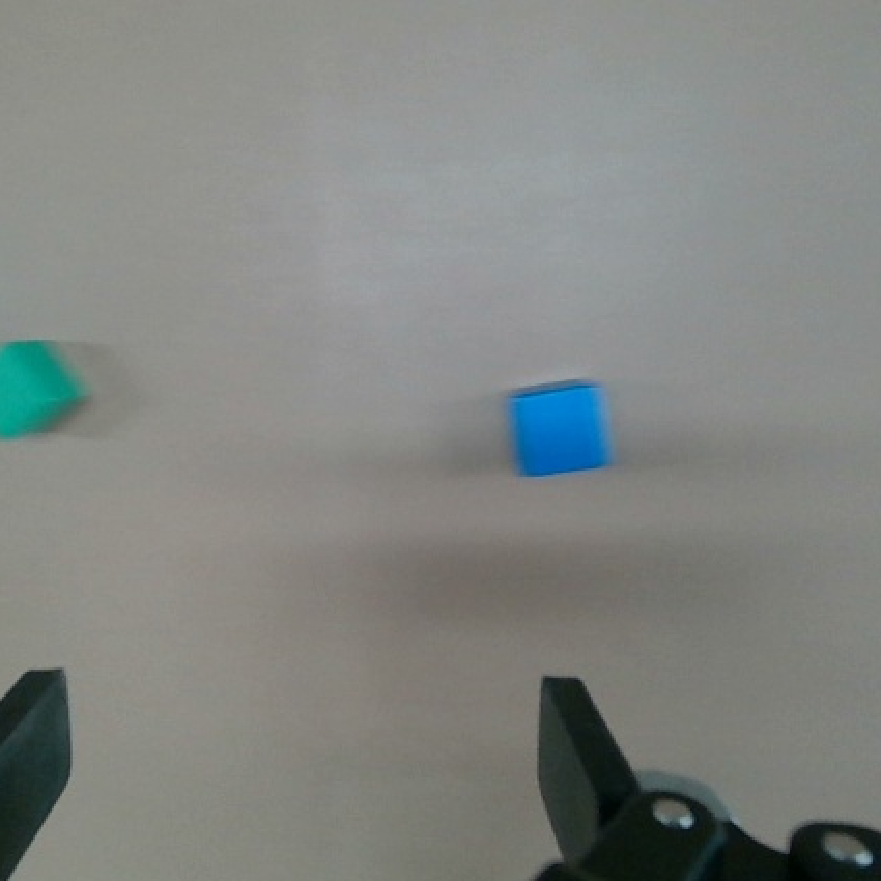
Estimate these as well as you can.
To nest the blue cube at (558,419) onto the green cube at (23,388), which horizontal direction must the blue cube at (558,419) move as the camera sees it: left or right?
left
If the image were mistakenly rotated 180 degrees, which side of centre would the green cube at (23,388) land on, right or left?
right
